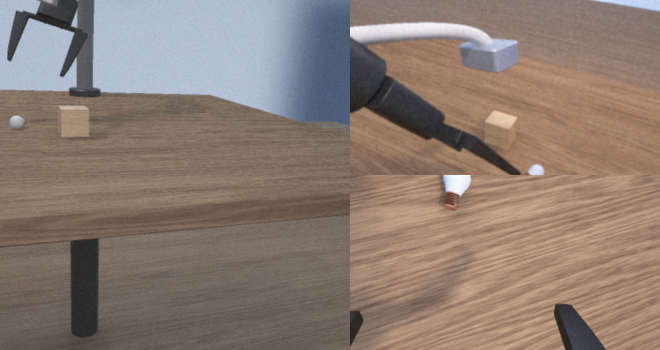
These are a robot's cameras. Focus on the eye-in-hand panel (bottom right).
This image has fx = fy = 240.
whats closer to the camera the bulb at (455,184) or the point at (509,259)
Looks like the bulb at (455,184).

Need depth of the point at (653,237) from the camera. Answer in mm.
I'd say 274 mm.

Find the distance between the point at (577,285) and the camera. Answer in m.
I'd estimate 0.241 m.

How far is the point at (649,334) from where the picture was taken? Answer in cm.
Roughly 26.4 cm.

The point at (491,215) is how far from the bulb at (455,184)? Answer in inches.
I get 1.7 in.

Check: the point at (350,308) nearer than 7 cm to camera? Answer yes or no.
no

